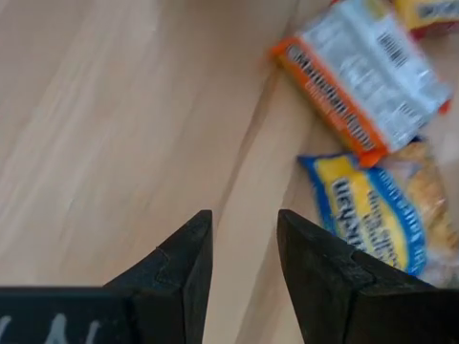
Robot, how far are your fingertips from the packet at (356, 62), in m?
0.188 m
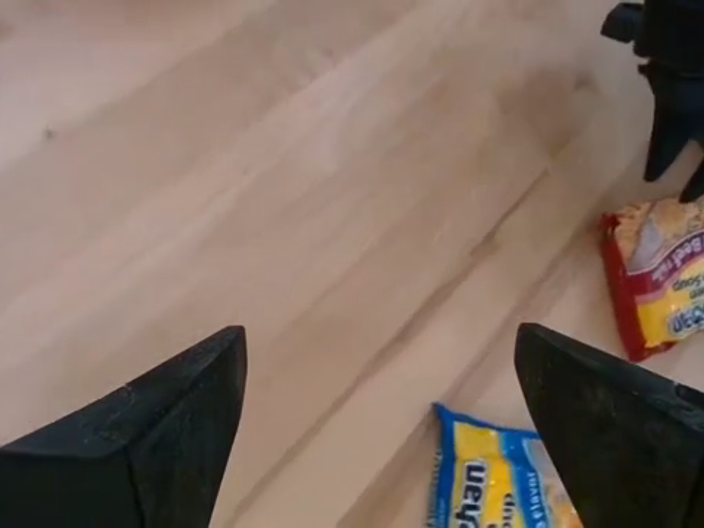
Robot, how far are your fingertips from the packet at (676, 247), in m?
0.316 m
